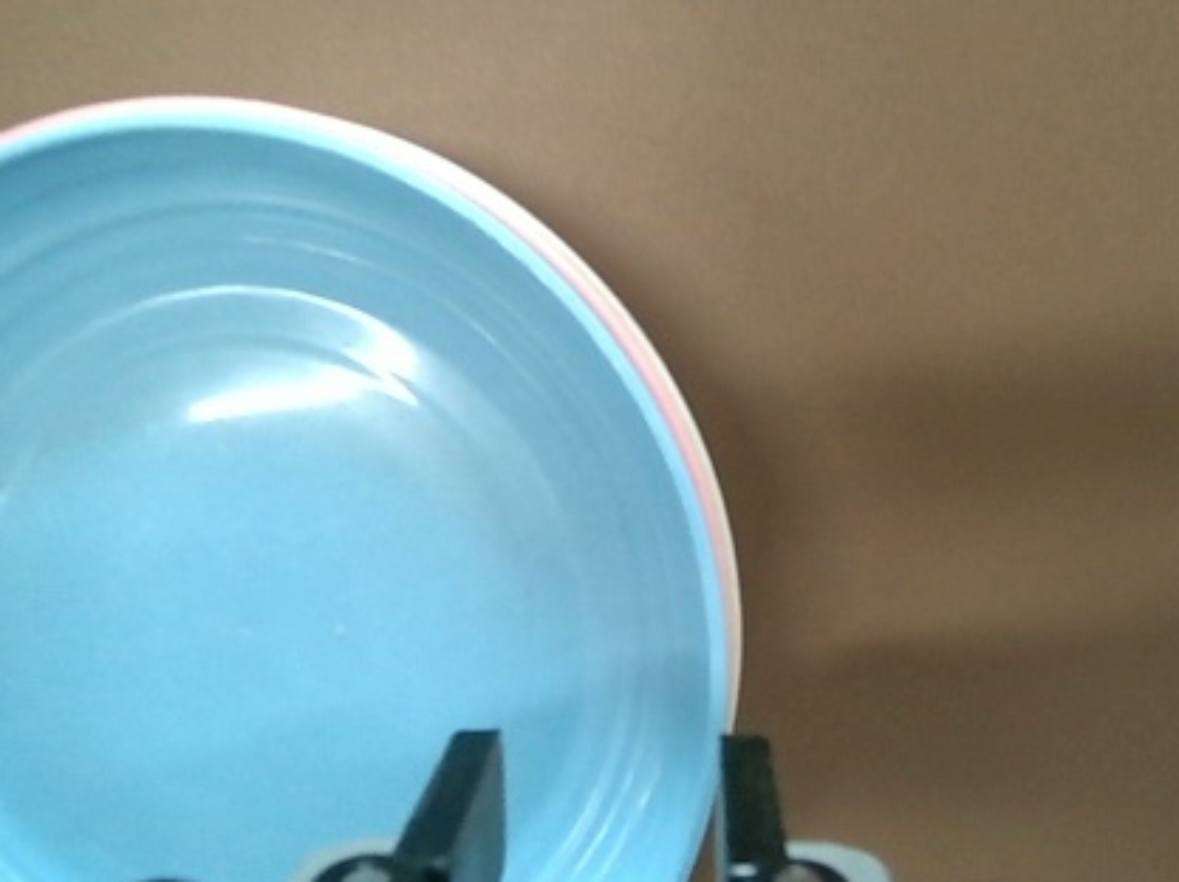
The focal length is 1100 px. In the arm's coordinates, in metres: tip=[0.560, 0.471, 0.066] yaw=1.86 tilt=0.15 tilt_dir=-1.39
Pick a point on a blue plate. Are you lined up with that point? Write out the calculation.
Blue plate: pixel (230, 600)
Spot straight below the gripper: (663, 686)
Offset right in the picture ~ -0.095 m
Offset up in the picture ~ 0.011 m
Picture right, in the arm's axes = (cos(yaw), sin(yaw)) = (cos(1.86), sin(1.86)) = (-0.285, 0.958)
Picture up, in the arm's axes = (-sin(yaw), cos(yaw)) = (-0.958, -0.285)
Move = offset right * picture right + offset up * picture up = -0.095 * (-0.285, 0.958) + 0.011 * (-0.958, -0.285) = (0.017, -0.094) m
Target = tip + move = (0.560, 0.471) + (0.017, -0.094) = (0.577, 0.377) m
Length of the move = sqrt(0.017**2 + (-0.094)**2) = 0.096 m
Lined up (within 0.02 m)? 0.096 >= 0.02, so no
